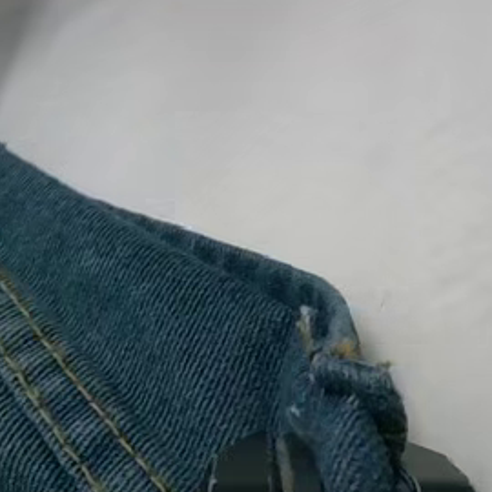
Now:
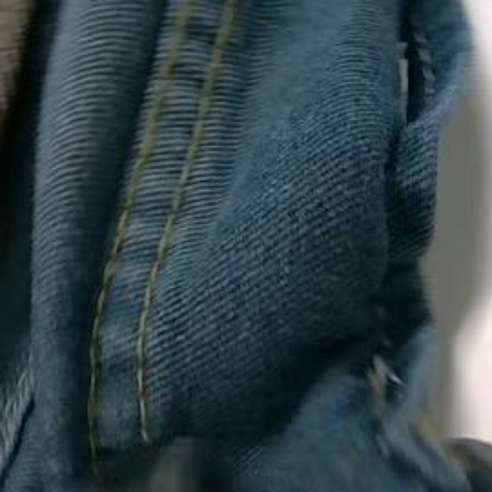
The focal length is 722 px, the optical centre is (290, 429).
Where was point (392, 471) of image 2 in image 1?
moved
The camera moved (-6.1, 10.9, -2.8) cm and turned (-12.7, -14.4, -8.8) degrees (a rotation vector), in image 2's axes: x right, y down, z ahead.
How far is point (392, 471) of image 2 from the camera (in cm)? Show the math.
Match in image 1: it moved, so can't triangulate
Depth ≈ 8.8 cm
